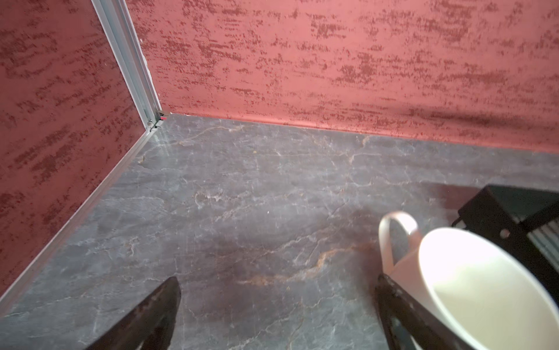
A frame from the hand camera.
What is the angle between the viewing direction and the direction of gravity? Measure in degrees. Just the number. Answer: 45
